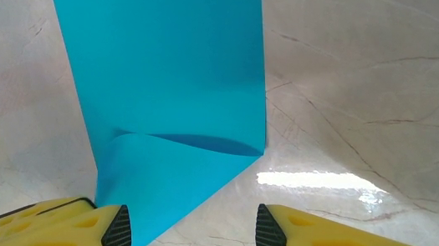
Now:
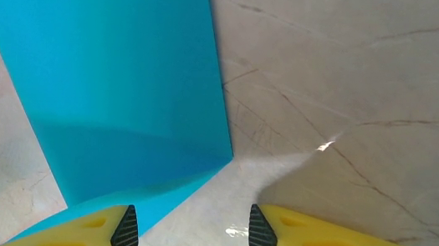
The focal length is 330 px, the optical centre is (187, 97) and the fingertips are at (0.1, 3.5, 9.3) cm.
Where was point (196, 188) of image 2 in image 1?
[231, 178]
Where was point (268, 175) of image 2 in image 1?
[293, 164]
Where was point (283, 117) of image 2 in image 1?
[308, 118]
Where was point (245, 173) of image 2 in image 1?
[274, 163]
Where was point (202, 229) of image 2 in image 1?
[232, 216]
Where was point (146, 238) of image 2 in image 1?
[177, 227]
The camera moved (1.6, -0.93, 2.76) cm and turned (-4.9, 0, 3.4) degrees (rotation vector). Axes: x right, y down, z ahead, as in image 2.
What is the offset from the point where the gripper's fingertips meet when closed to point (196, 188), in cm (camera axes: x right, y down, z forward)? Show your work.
In image 1: (231, 178)
Lens distortion: small
With the camera's turn undone = (231, 178) rotated by (4.9, 0, -3.4) degrees = (234, 146)
Parallax in y = 146 - 188 = -42 px
Pixels from centre = 146 - 97 = 49 px
Depth = (focal length × move down - pixels from centre × move ahead) / parallax = (330 × (-0.93) - 49 × 2.76) / (-42) = (-306.9 - 135.24) / (-42) = -442.14 / (-42) = 10.5 cm
Right of the camera = (x - centre x) × depth / focal length = (196 - 187) × 10.5 / 330 = 0.3 cm
Down from the camera = (y - centre y) × depth / focal length = (188 - 97) × 10.5 / 330 = 2.9 cm
From the fingertips = (right, down, depth) - fingertips = (0.3, 2.9, 10.5) - (0.1, 3.5, 9.3) = (0.2, -0.6, 1.2) cm
Would closing now pinch that exact spot? maybe
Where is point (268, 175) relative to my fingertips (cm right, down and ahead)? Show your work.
In image 1: (293, 164)
Lens distortion: small
With the camera's turn undone = (293, 164) rotated by (4.9, 0, -3.4) degrees = (295, 129)
Parallax in y = 129 - 175 = -46 px
Pixels from centre = 129 - 97 = 32 px
Depth = (focal length × move down - pixels from centre × move ahead) / parallax = (330 × (-0.93) - 32 × 2.76) / (-46) = (-306.9 - 88.32) / (-46) = -395.22 / (-46) = 8.6 cm
Right of the camera = (x - centre x) × depth / focal length = (268 - 187) × 8.6 / 330 = 2.1 cm
Down from the camera = (y - centre y) × depth / focal length = (175 - 97) × 8.6 / 330 = 2.0 cm
From the fingertips = (right, down, depth) - fingertips = (2.1, 2.0, 8.6) - (0.1, 3.5, 9.3) = (2.0, -1.5, -0.7) cm
Would closing now pinch that exact spot? maybe
